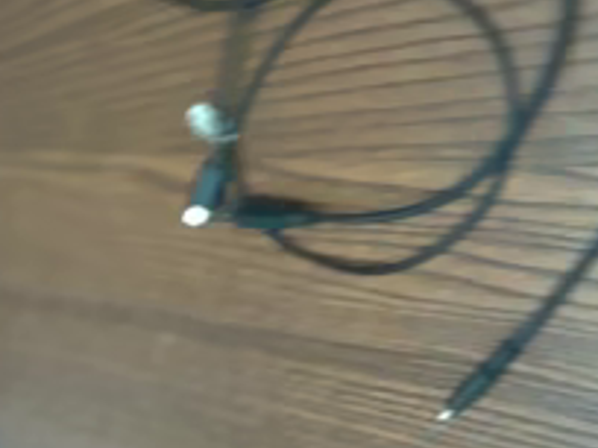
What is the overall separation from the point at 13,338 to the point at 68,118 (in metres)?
0.127

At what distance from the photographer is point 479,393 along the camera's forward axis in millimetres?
345

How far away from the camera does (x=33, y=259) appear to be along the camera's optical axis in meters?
0.502

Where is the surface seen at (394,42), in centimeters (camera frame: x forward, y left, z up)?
(35.7, -3.7, 6.8)

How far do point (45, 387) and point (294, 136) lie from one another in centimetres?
21.1

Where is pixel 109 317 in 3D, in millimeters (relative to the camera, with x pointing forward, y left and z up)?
(470, 90, -46)

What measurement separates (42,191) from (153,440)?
0.457ft

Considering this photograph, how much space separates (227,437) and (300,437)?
0.042 meters

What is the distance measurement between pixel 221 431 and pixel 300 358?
0.060m

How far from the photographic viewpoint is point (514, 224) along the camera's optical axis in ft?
1.089

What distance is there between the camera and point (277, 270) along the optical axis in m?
0.402

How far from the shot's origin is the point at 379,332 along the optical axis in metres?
0.372

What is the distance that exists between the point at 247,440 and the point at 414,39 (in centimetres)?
18.8

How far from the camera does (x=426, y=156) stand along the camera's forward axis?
352 millimetres

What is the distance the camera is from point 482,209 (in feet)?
1.115

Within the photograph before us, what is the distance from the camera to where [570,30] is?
31.4 centimetres

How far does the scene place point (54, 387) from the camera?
19.68 inches

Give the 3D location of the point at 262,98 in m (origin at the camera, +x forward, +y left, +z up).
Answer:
(0.399, 0.014, 0.052)
